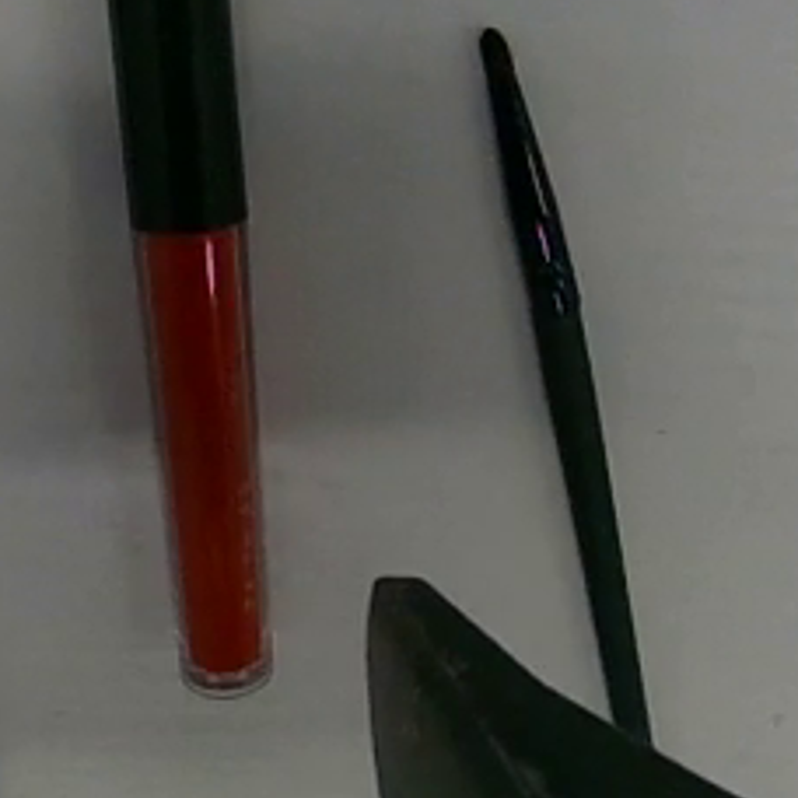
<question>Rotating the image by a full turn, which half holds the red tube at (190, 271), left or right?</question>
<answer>left</answer>
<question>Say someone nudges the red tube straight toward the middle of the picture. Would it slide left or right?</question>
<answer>right</answer>
